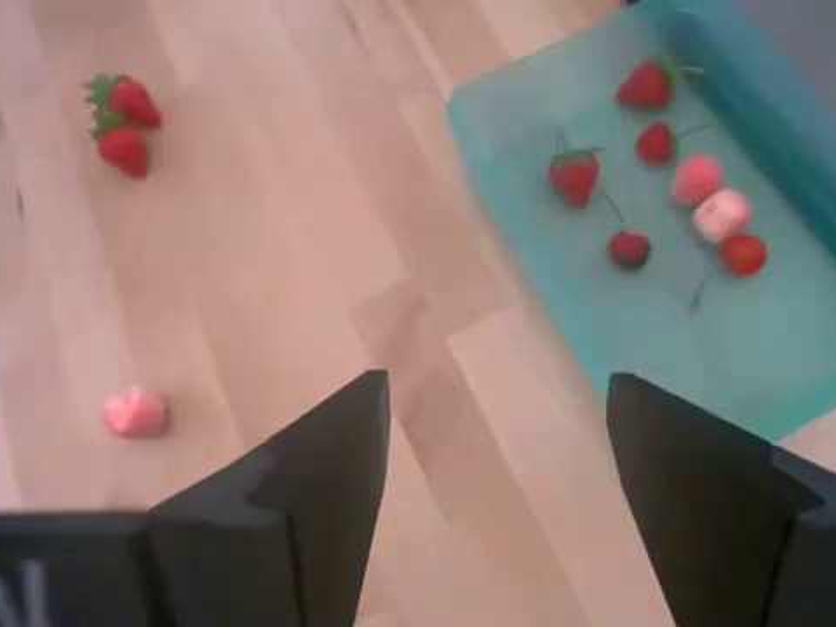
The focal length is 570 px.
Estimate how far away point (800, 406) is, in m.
0.321
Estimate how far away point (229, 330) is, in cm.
37.5
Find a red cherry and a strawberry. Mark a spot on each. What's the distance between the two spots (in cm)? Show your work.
Red cherry: at (741, 249), depth ~ 34.1 cm
Strawberry: at (117, 94), depth ~ 41.4 cm
Difference in the image plane ~ 43.8 cm
Depth difference = 41.4 - 34.1 = 7.3 cm
Straight-line distance = sqrt(difference in the image plane**2 + depth difference**2) = sqrt(43.8**2 + 7.3**2) = 44.4 cm
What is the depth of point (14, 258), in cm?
40.9
